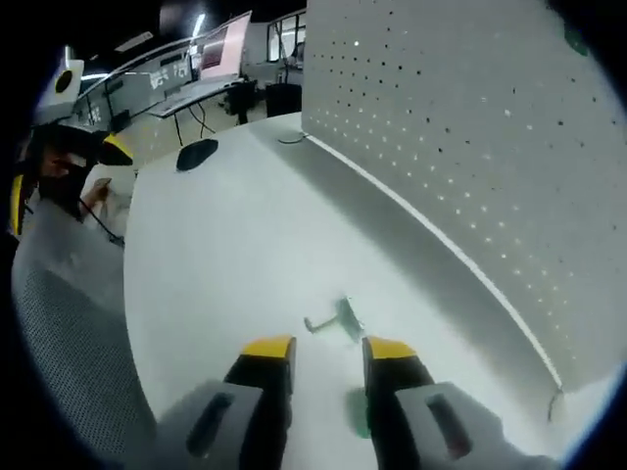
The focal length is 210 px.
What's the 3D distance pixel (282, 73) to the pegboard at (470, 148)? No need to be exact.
Just about 330 centimeters.
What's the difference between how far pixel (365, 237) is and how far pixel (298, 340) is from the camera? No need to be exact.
Approximately 8 centimeters.
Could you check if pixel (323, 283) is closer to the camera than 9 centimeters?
nope
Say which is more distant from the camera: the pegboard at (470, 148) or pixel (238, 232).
Pixel (238, 232).
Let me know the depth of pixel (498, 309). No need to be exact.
That's 18 centimeters.
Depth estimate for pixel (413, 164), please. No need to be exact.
I'd say 23 centimeters.
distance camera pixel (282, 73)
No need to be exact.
Somewhere near 229 centimeters.
